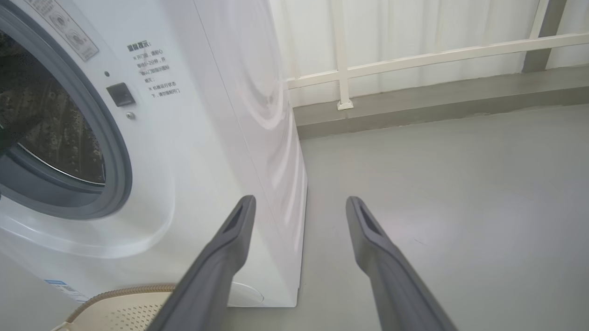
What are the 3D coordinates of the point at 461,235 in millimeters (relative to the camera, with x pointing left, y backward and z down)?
(-393, -521, 164)

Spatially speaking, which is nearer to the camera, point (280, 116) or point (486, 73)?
point (280, 116)

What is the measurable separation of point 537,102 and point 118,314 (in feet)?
5.002

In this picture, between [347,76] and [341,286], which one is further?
[347,76]

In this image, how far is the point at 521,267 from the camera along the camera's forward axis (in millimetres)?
429

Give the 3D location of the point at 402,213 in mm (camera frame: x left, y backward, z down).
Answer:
(-294, -614, 131)

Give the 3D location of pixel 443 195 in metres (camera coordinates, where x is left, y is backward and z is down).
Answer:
(-0.420, -0.636, 0.084)

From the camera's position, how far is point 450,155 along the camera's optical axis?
0.776 metres

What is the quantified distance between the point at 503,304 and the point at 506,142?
2.009 ft

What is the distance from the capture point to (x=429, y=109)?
97.4 centimetres

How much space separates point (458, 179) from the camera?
673mm

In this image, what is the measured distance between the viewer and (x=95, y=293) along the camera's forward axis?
495 mm

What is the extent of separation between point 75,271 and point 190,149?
457mm

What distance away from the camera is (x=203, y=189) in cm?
27.9

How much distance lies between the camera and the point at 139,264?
1.291 ft

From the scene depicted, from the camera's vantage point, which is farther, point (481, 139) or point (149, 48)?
point (481, 139)

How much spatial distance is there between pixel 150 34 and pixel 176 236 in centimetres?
26.5

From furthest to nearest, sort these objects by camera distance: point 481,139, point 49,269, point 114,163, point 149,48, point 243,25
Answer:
point 481,139 → point 49,269 → point 243,25 → point 114,163 → point 149,48

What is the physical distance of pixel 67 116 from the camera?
0.564m

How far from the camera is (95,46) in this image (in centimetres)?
21.9

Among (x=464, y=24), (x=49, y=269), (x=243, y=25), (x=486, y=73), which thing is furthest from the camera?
(x=486, y=73)

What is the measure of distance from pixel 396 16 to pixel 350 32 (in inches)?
7.44

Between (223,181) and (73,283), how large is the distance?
20.73 inches
